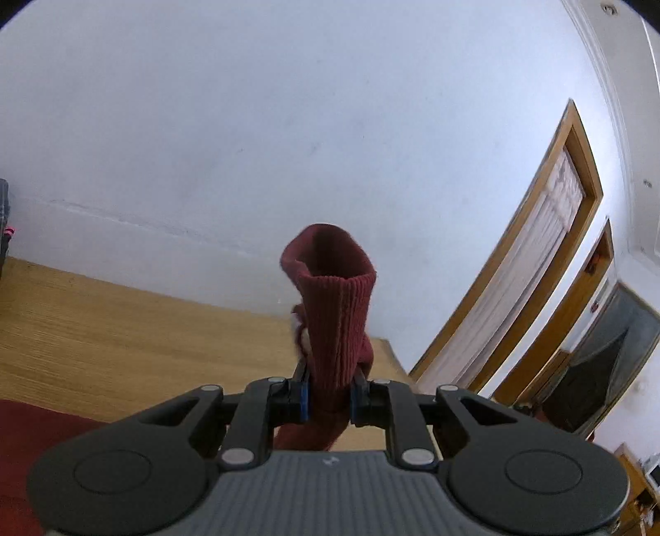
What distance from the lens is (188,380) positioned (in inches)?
20.88

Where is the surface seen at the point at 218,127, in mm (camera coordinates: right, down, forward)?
(-247, -350, 570)

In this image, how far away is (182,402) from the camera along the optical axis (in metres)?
0.081

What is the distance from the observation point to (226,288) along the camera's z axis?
30.44 inches

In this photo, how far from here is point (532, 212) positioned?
1045 millimetres

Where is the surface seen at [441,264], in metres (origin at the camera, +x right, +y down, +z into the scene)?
(0.374, -0.081, 1.004)

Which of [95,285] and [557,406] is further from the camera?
[557,406]

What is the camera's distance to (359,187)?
765mm

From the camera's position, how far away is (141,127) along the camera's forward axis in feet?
1.641

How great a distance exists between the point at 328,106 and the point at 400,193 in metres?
0.311

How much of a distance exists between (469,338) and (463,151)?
0.842 metres

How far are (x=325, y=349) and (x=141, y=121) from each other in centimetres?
67.6

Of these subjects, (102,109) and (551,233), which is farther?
(551,233)

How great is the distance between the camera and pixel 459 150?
801 mm

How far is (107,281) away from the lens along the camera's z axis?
624mm

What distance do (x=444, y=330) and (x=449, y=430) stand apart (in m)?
1.189

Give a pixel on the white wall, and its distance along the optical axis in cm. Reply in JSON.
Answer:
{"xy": [288, 123], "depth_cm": 62.1}

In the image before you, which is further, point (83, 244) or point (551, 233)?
point (551, 233)
